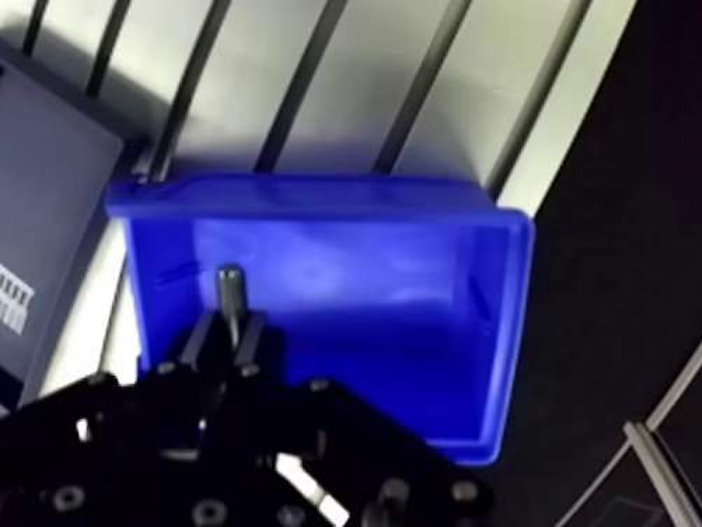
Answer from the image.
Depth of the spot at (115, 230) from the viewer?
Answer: It's about 26.2 centimetres away.
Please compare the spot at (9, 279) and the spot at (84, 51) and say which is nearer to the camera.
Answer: The spot at (84, 51) is closer.
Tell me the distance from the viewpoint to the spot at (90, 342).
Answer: 28.5 centimetres.
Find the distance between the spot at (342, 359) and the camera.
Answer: Around 26.8 centimetres.
